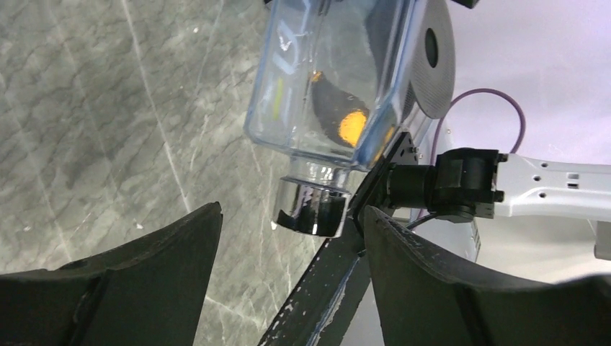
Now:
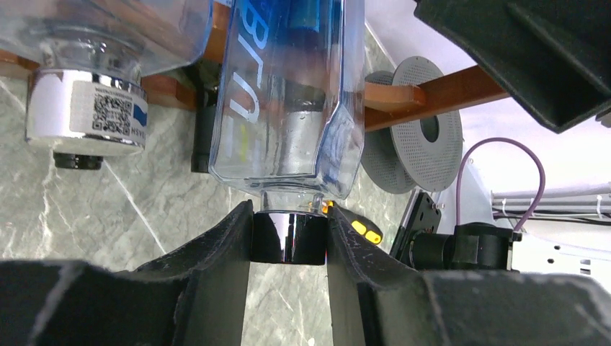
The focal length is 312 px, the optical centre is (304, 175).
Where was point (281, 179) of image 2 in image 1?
moved
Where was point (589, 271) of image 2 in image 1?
[577, 185]
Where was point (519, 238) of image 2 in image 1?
[505, 159]
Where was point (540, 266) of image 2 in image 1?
[525, 184]
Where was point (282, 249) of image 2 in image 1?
moved
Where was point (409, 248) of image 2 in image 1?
[387, 176]
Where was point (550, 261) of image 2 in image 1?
[536, 178]
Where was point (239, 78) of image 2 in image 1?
moved
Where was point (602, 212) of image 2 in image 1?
hidden
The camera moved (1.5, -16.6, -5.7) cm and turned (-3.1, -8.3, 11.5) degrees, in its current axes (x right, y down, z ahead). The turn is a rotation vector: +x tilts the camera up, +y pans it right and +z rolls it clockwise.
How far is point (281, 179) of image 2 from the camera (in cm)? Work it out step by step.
In image 1: it moved, so can't triangulate
Estimated depth ≈ 12.7 cm
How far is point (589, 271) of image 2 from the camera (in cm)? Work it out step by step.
In image 1: (577, 185)
Lens distortion: small
Without the rotation = (577, 185) rotated by (3.1, 8.3, -11.5) degrees = (664, 100)
Disparity in y = 100 − 271 = -171 px
Pixels from centre = 100 − 175 = -75 px
Depth = (focal length × move down − pixels from centre × move ahead) / disparity = (312 × (-16.6) − (-75) × (-5.7)) / (-171) = (-5179.2 − 427.5) / (-171) = -5606.7 / (-171) = 32.8 cm
